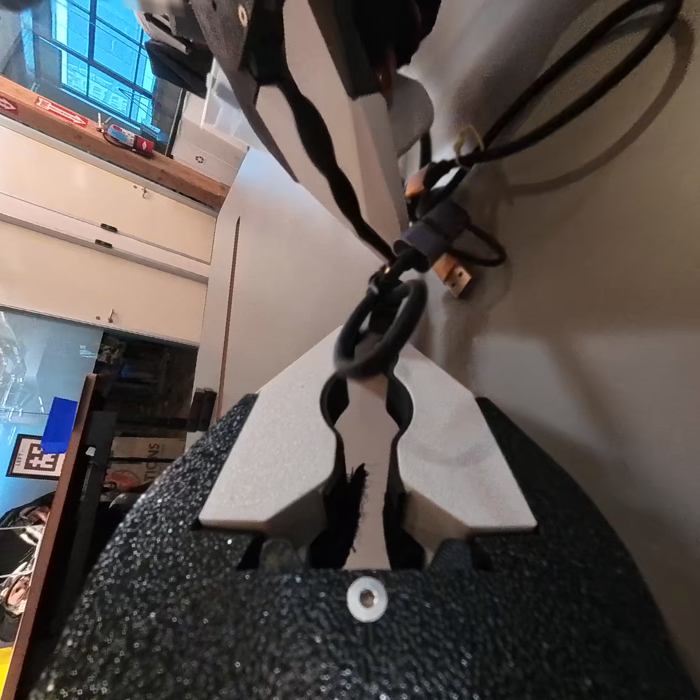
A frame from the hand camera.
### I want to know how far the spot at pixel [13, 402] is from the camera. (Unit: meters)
2.996 m

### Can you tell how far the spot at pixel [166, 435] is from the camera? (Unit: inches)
143.9 in

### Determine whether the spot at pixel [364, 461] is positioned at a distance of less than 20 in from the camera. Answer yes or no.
yes

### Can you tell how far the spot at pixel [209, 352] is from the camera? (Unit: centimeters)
57.1 cm

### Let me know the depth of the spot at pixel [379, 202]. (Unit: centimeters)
15.1 cm

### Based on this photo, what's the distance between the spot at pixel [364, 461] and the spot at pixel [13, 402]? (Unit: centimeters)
403.6 cm

